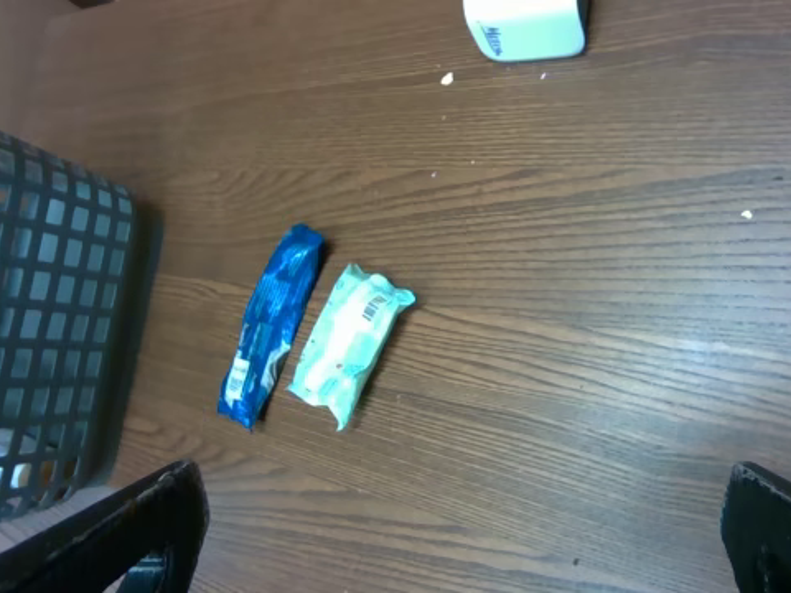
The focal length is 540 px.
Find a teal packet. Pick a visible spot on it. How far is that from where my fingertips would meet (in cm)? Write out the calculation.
Where the fingertips would meet: pixel (460, 490), depth ≈ 9.5 cm
Teal packet: pixel (369, 302), depth ≈ 44.1 cm
Forward = object depth - fingertip depth = 44.1 - 9.5 = 34.6 cm
Right of the fingertips ≈ -7.5 cm
Down from the fingertips ≈ -2.8 cm
Total distance = √(forward² + right² + down²) = √(34.6² + (-7.5)² + (-2.8)²) = 35.5 cm
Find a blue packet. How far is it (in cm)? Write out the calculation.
Position in the image: (274, 312)
Opposite edges: (235, 419), (305, 226)
Size in pixels = √((305 - 235)² + (419 - 226)²) = 205 px
Actual size ≈ 19.0 cm
Distance from the camera = focal length × actual size / size in pixels = 540 × 19.0 / 205 = 50.0 cm
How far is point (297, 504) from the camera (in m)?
0.479
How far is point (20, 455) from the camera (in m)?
0.505
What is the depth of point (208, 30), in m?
0.649
